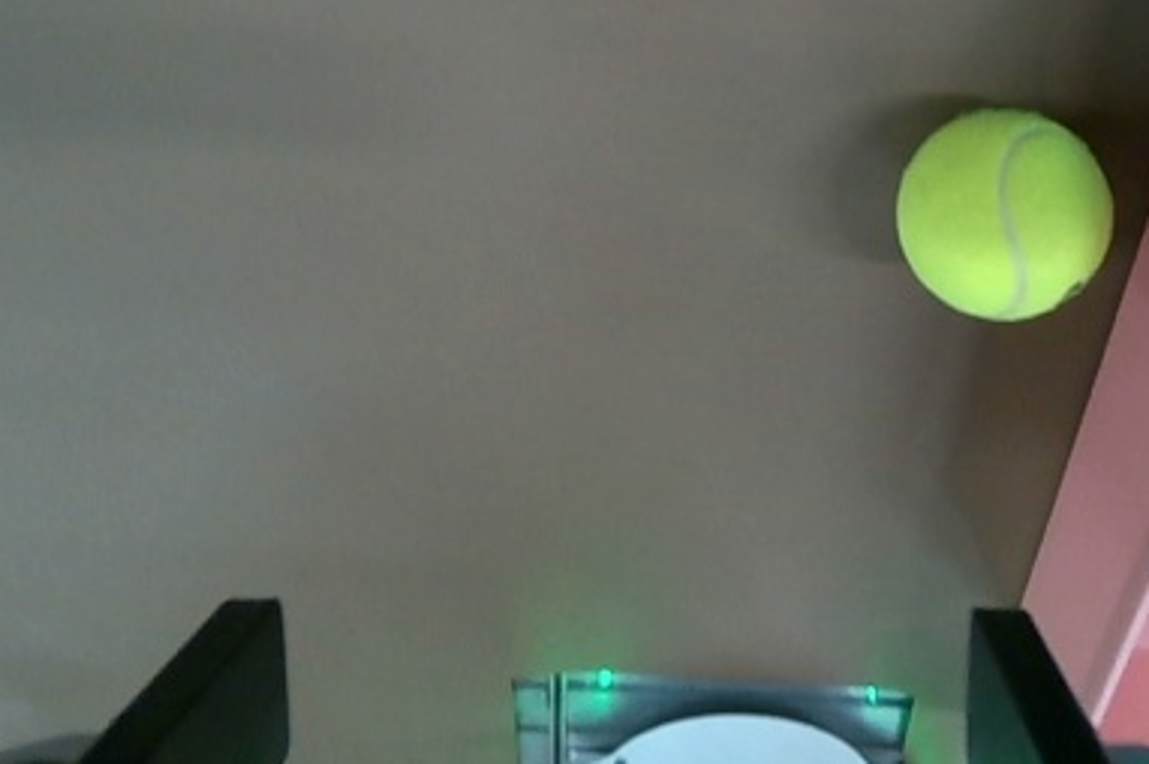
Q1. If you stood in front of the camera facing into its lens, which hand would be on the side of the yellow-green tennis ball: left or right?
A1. left

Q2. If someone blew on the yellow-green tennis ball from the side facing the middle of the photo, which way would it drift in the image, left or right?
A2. right

